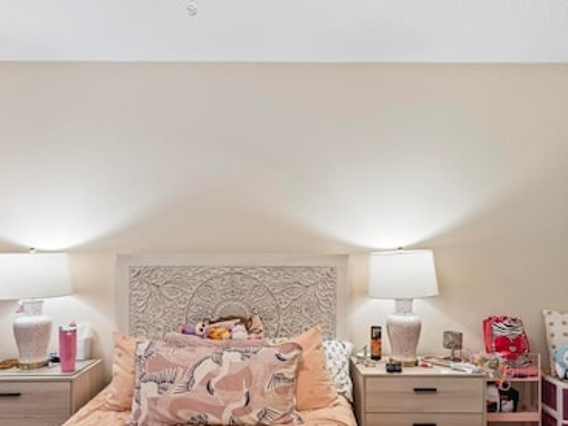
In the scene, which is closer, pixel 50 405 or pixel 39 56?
pixel 50 405

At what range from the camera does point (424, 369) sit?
285 centimetres

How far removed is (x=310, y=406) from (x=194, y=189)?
1.52 metres

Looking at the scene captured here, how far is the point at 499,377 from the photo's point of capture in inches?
116

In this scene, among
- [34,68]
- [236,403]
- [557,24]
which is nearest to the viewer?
[236,403]

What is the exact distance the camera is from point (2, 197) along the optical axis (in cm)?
326

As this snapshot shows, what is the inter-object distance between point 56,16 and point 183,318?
1798mm

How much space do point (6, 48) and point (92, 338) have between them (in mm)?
1807

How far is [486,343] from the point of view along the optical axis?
3.17 metres

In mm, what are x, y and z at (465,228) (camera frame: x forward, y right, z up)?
(3286, 1162, -104)

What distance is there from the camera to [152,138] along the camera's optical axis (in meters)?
3.30

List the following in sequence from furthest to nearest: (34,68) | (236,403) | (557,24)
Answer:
1. (34,68)
2. (557,24)
3. (236,403)

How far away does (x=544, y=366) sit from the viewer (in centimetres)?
324

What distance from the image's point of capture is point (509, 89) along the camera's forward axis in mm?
3339

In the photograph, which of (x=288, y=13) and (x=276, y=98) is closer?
(x=288, y=13)

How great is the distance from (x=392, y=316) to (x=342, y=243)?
0.56m

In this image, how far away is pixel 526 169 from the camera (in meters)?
3.31

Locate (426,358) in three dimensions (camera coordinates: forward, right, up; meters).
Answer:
(3.11, 0.88, -0.90)

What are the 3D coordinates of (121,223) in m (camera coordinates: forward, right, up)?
(3.27, -1.03, -0.07)

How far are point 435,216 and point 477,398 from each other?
3.73 ft

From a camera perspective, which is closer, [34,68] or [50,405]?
[50,405]

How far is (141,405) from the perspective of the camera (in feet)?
7.66

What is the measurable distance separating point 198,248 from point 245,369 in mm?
1055
